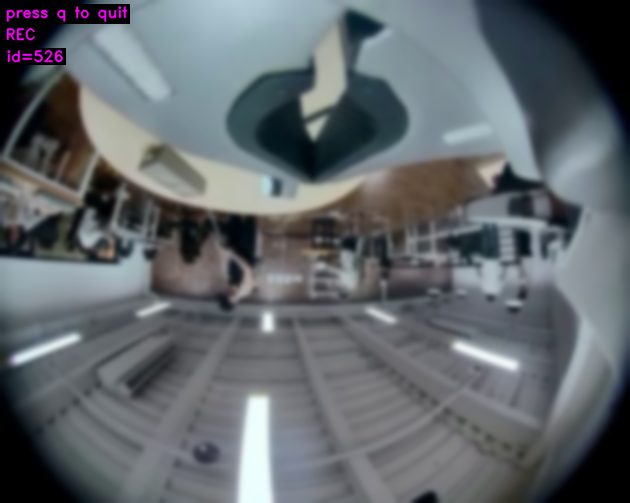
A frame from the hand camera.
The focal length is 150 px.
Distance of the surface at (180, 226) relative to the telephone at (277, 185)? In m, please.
Just about 2.87 metres.
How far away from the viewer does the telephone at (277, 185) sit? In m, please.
Maybe 0.43 metres.
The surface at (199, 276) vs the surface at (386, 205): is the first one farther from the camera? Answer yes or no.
Yes
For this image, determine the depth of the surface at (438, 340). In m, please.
It's about 2.82 metres away.
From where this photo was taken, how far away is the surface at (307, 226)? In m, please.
Depth: 3.69 metres.
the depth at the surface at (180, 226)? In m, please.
It's 2.16 metres away.
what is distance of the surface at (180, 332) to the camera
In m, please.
Looks like 2.72 metres.
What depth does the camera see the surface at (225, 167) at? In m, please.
The camera is 0.44 metres from the surface at (225, 167).
